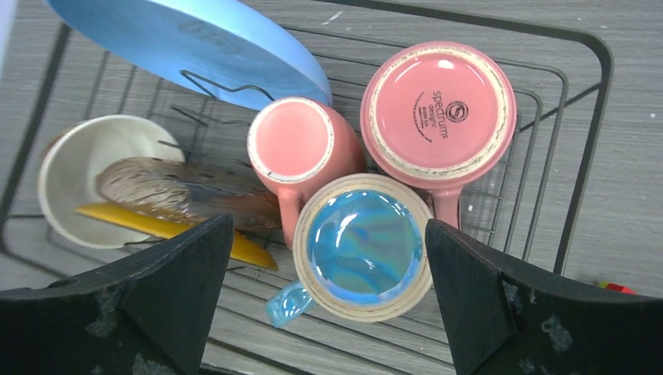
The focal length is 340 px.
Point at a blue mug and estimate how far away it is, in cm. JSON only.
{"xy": [357, 244], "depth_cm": 19.4}
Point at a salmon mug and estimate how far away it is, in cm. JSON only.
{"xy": [438, 103], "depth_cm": 19.3}
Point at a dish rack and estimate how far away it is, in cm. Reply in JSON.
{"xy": [320, 345], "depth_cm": 32.2}
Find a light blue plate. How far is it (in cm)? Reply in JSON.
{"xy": [210, 38], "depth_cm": 26.2}
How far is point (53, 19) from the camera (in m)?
0.430
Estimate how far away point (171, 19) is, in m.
0.246
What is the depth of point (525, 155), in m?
0.308
